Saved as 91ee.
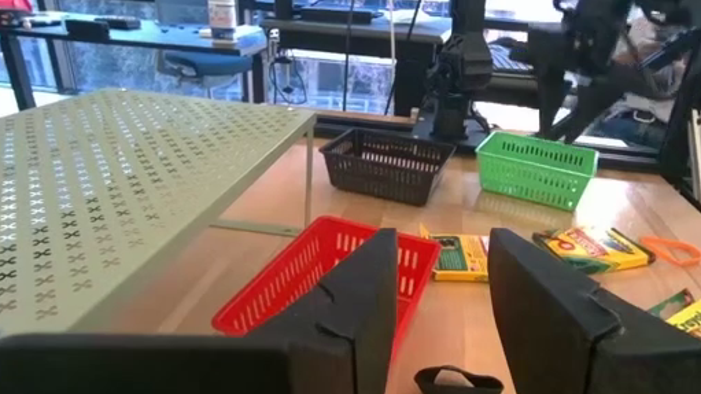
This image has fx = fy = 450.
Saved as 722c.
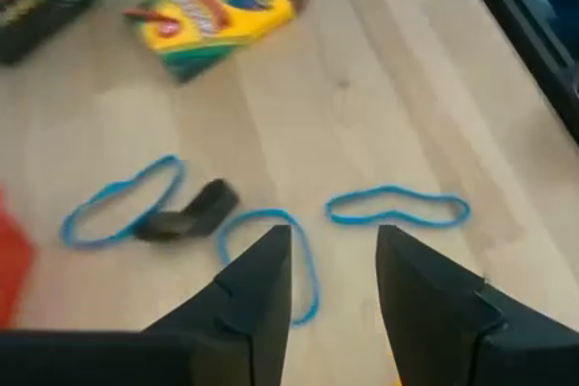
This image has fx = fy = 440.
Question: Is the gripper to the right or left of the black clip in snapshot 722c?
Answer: right

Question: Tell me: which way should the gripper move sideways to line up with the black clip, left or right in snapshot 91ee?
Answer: right

